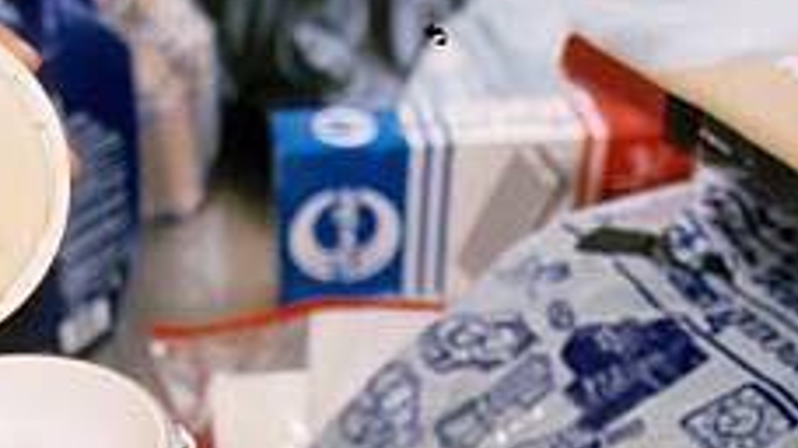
From where this photo was taken, how far away is the blue and white carton at x=442, y=187? Reply in plain English. -> Roughly 97.3 centimeters from the viewpoint.
If I'm looking through this camera, how far away is the blue packaging at x=92, y=141? Reply in plain English. -> Estimated at 104.7 centimeters.
